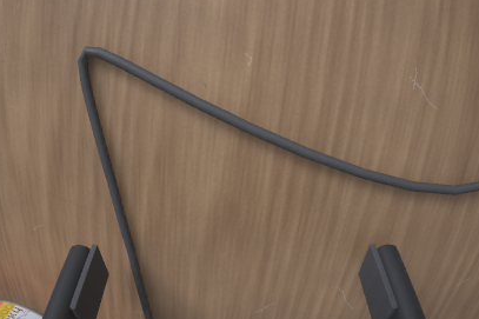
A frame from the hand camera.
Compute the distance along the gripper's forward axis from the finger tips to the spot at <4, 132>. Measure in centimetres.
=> 2.6 cm
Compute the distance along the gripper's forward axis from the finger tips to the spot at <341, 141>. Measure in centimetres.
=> 1.5 cm
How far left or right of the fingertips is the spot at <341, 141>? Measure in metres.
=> right by 0.031 m
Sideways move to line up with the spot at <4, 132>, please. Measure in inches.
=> left by 3.3 in
